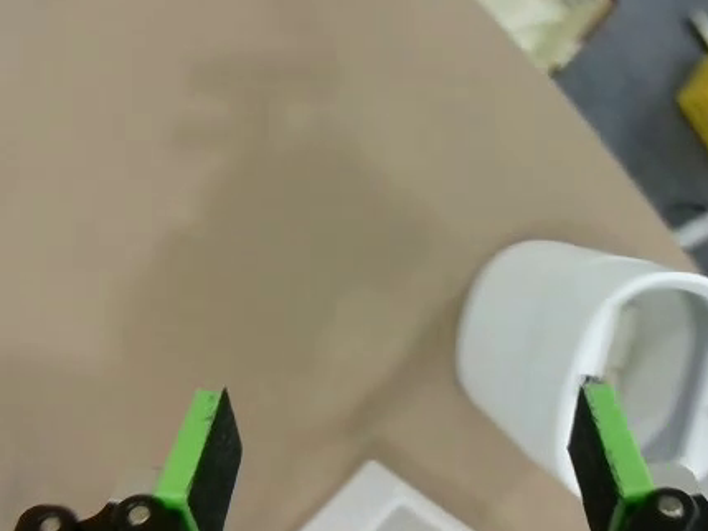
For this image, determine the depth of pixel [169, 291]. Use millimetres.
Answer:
Approximately 353mm.
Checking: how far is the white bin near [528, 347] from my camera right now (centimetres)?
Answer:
Depth: 30.4cm.
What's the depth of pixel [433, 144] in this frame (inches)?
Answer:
Roughly 14.7in.
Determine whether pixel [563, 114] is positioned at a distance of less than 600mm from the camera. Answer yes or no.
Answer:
yes
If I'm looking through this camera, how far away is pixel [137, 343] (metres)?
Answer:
Its depth is about 0.354m.
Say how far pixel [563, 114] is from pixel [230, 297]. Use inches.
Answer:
It comes to 10.0in.
